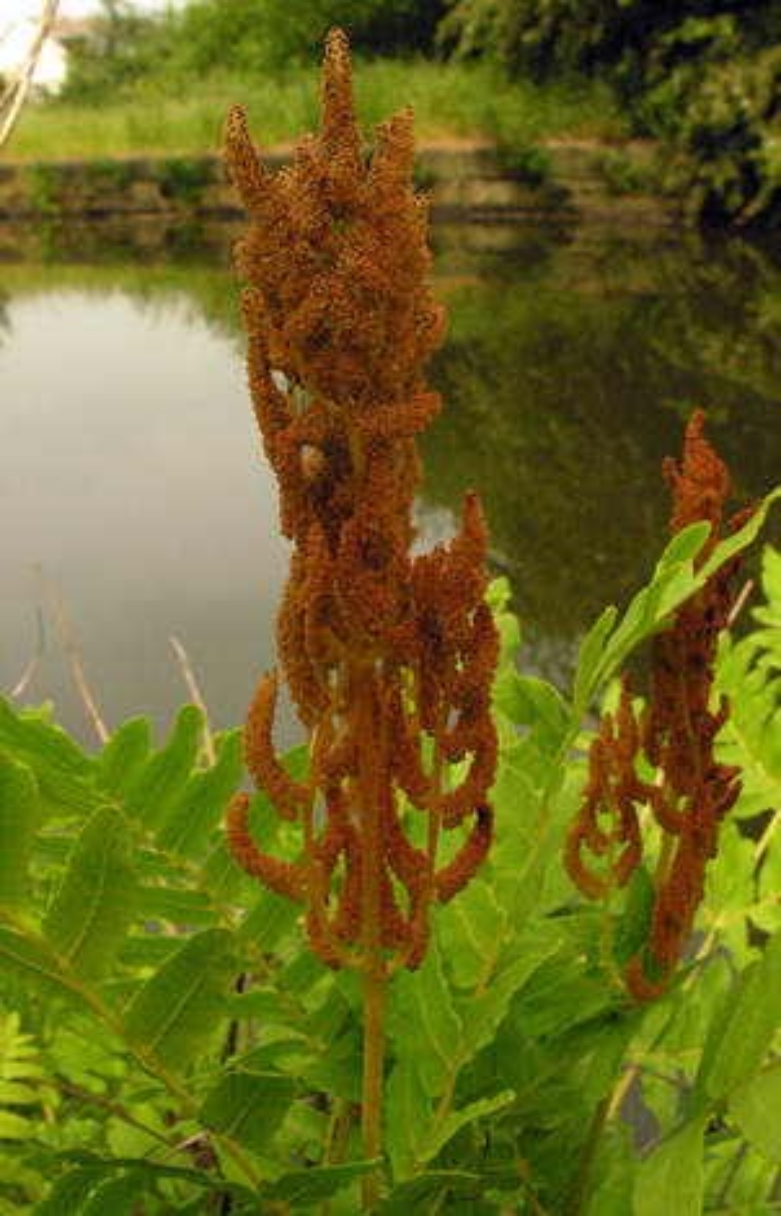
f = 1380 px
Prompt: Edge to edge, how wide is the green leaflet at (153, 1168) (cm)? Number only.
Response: 1.8

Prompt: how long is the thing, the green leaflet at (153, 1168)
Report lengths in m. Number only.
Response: 0.053

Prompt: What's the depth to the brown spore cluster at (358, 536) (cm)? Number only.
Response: 33.8

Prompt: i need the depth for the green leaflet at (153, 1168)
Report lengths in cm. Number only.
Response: 35.0

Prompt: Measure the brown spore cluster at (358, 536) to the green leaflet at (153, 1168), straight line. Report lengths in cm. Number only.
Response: 16.8

